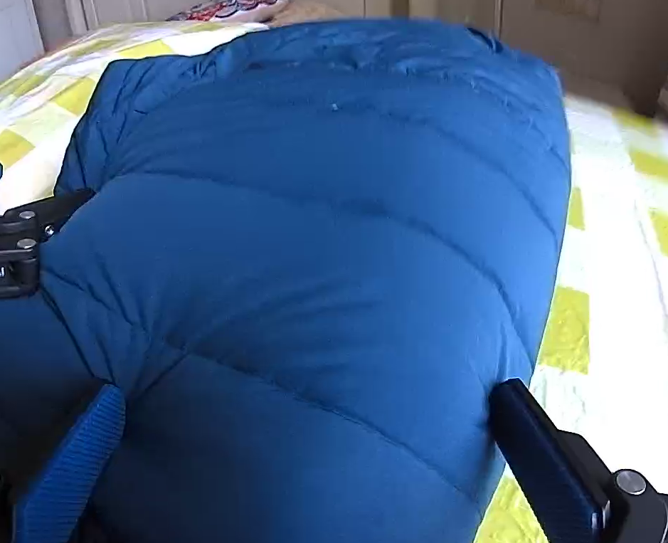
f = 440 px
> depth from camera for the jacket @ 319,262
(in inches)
around 4.5 in
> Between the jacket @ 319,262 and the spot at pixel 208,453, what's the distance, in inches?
around 2.2 in
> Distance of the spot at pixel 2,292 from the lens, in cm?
around 11.6 cm
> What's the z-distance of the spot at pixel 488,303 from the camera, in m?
around 0.118 m
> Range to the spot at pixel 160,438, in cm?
around 9.4 cm
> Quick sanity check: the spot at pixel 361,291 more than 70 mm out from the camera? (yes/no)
yes
